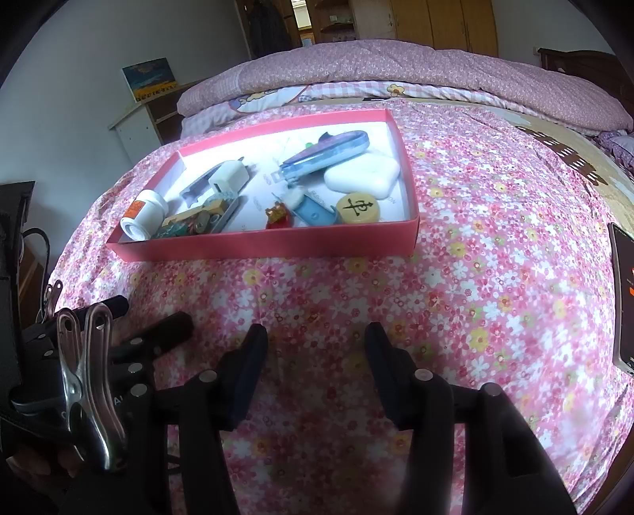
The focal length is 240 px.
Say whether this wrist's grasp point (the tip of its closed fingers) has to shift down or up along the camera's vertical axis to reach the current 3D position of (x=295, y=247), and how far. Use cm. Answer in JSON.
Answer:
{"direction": "up", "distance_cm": 4.8}

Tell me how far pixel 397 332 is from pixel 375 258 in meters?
0.049

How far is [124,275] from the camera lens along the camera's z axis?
0.193m

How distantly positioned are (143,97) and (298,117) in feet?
5.862

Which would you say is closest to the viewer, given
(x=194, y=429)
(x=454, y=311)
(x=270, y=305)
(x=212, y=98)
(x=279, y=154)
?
(x=194, y=429)

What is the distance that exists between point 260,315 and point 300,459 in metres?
0.085

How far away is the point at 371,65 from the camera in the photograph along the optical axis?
0.503 metres

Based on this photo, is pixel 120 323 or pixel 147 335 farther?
pixel 120 323

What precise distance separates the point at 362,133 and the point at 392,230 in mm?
98

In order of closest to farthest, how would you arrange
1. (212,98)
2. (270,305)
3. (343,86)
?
(270,305) < (343,86) < (212,98)

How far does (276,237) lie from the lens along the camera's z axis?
141 mm

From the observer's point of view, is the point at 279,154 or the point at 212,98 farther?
the point at 212,98

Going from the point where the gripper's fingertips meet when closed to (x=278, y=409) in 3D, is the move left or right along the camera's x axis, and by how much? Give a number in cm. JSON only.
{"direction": "left", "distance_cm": 2.1}

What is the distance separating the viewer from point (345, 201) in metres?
0.163

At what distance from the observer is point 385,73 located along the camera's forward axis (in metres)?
0.508

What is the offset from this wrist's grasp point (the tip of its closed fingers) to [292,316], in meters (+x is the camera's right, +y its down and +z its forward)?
(-0.015, -0.008, 0.008)

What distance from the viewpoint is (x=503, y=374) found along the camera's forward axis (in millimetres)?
89

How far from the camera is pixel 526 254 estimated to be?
0.122 m

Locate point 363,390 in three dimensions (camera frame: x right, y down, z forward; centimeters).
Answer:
(2.3, 6.1, 10.7)

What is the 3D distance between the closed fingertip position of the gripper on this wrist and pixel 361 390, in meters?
0.038

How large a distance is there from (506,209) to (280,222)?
0.177 m

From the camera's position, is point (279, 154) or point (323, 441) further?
point (279, 154)

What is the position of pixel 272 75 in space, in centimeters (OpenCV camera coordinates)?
(-13.5, -57.2, 56.0)

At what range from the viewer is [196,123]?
69.2 centimetres

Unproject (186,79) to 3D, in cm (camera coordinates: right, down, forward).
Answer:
(-115.8, -165.2, 144.3)

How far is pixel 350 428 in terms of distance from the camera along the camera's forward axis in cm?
9.7

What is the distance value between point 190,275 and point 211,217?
54mm
